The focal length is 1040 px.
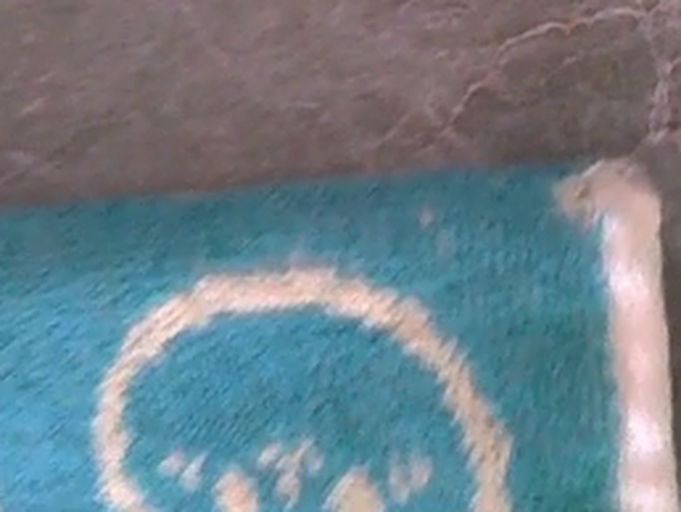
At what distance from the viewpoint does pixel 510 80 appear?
12.5 cm

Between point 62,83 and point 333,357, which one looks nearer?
point 333,357

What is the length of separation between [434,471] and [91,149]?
0.201 ft

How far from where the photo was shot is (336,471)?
12.0cm

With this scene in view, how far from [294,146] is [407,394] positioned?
0.118ft

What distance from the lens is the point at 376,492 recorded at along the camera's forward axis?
0.119m

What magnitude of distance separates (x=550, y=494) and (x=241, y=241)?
0.146ft

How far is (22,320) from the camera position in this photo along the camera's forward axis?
12.5 centimetres

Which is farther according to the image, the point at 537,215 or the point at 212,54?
the point at 212,54

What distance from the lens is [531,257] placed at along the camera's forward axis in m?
0.111

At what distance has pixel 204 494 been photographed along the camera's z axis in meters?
0.126

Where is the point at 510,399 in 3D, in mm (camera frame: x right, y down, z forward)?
(19, 16, 113)

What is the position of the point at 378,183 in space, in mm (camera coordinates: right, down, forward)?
(4, -8, 119)

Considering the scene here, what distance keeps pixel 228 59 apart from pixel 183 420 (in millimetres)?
45

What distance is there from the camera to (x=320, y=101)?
130 mm

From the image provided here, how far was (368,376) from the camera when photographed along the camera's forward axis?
0.381 ft

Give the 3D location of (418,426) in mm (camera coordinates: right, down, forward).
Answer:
(9, 19, 116)

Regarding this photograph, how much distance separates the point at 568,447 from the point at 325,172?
0.045 meters

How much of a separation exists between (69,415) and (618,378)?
0.065 meters

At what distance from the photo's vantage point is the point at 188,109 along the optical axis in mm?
134
